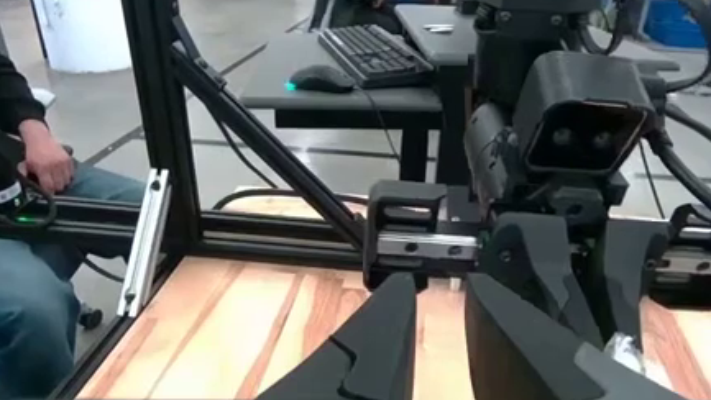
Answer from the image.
How much distance separates the camera from the surface at x=319, y=36 in centimeters? Round it. Tell me briefly.
Estimated at 127 cm.
The surface at x=41, y=384 is how far from the camera in centimeters? Round it. Answer in a sentence.
It's 96 cm away.
Which sits closer to the camera, the surface at x=555, y=151 or the surface at x=371, y=148, in this frame? Tell me briefly.
Closer: the surface at x=555, y=151
